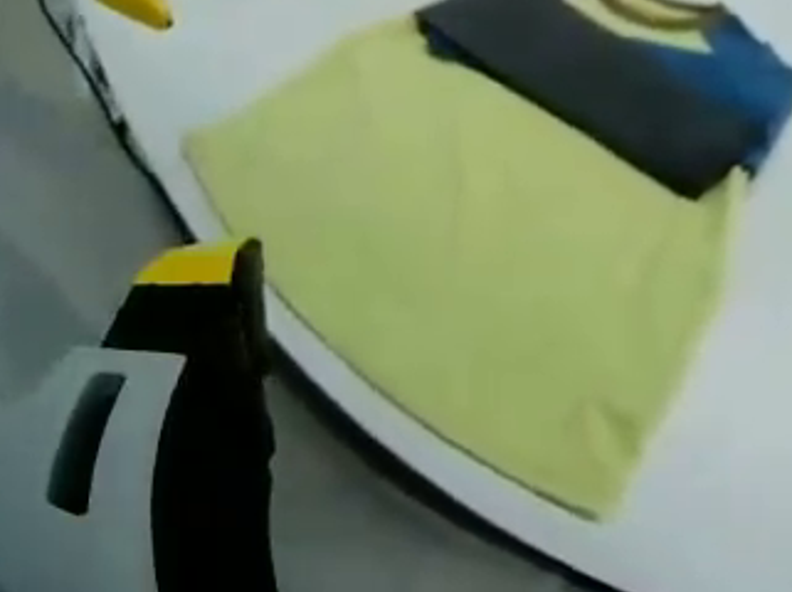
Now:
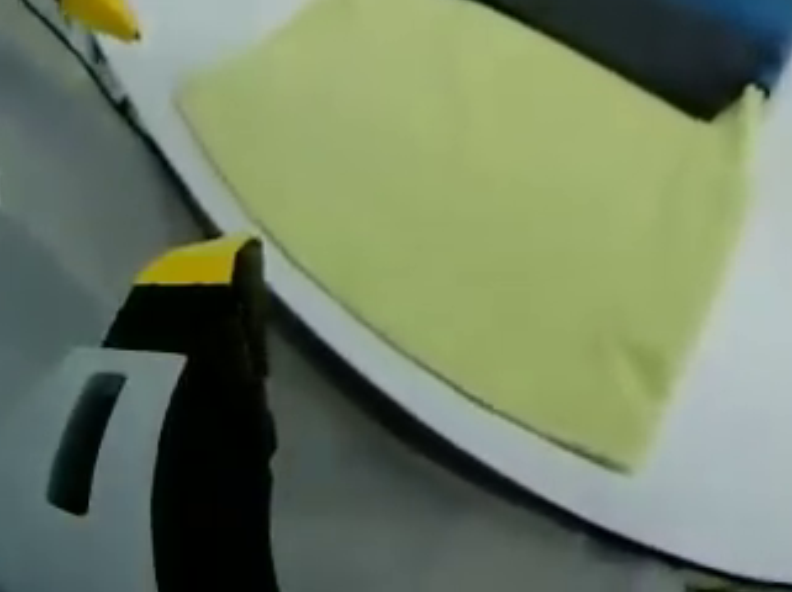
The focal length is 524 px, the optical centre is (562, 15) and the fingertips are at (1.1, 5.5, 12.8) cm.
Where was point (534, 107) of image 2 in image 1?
[528, 179]
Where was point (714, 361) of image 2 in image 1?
[688, 423]
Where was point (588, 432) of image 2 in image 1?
[564, 484]
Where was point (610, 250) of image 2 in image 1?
[593, 319]
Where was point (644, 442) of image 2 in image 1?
[616, 495]
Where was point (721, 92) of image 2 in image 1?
[708, 172]
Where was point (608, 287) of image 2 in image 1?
[589, 353]
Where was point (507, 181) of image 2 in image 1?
[499, 250]
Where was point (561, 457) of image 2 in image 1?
[538, 505]
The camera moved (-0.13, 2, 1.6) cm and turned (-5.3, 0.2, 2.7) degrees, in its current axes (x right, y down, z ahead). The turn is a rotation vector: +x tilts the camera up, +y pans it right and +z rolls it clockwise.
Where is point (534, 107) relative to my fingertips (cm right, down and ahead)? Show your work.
Same point in image 1: (528, 179)
Lens distortion: too large to triangulate
Depth ~ 32.4 cm
Right of the camera = (x - centre x) * depth / focal length = (534 - 562) * 32.4 / 524 = -1.7 cm
Down from the camera = (y - centre y) * depth / focal length = (107 - 15) * 32.4 / 524 = 5.7 cm
Offset = (right, down, depth) - fingertips = (-1.7, 5.7, 32.4) - (1.1, 5.5, 12.8) = (-2.8, 0.2, 19.6) cm
Would closing now pinch that exact spot? no
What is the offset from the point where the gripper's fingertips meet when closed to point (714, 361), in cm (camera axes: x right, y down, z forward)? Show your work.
Same point in image 1: (688, 423)
Lens distortion: too large to triangulate
Depth ~ 19.5 cm
Right of the camera ~ 7.0 cm
Down from the camera ~ 15.9 cm
Offset = (right, down, depth) - fingertips = (7.0, 15.9, 19.5) - (1.1, 5.5, 12.8) = (5.9, 10.4, 6.7) cm
Would closing now pinch that exact spot? no
